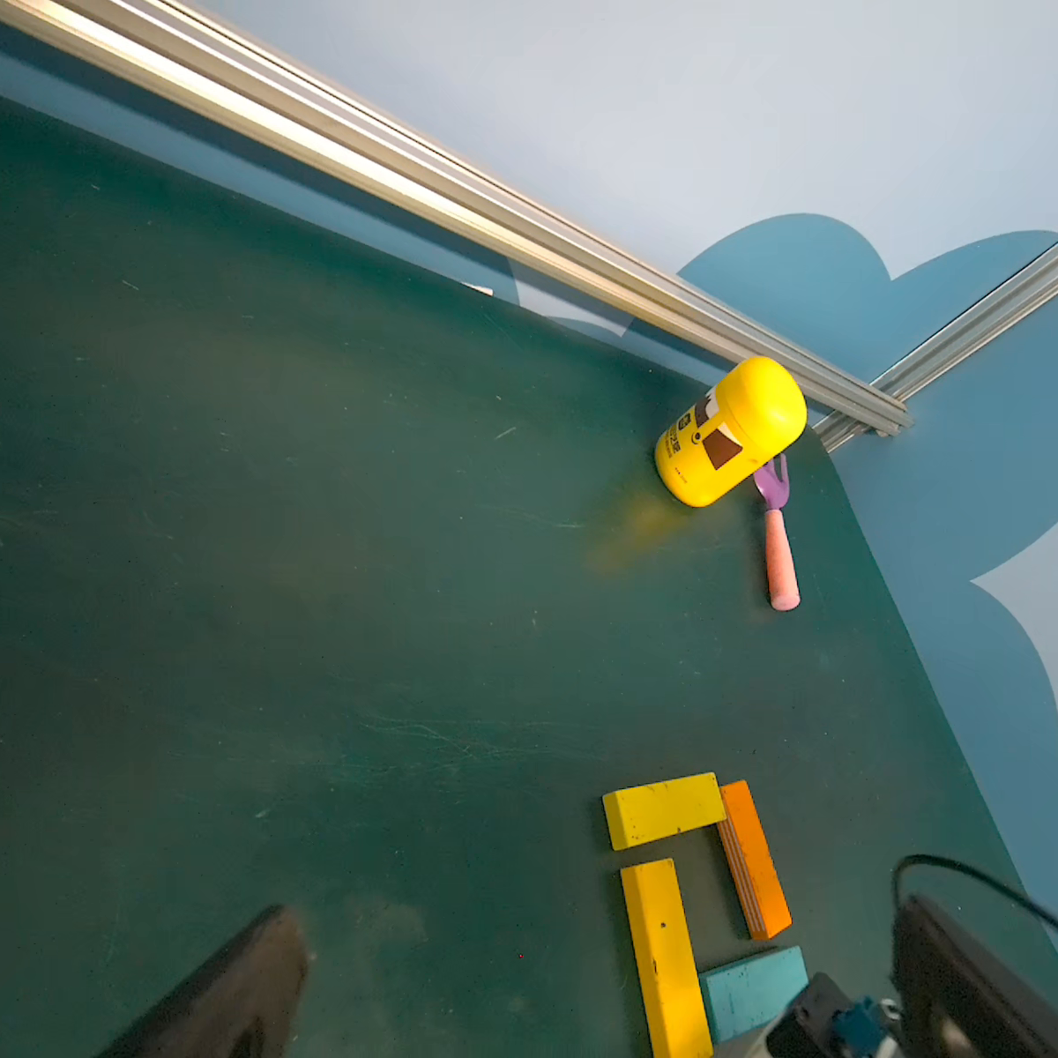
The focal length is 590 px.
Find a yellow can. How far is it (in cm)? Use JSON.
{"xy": [746, 420], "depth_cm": 43.7}
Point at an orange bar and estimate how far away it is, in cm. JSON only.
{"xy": [741, 831], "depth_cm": 37.3}
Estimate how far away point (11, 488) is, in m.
0.22
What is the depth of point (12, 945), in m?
0.18
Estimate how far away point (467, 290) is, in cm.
44.0
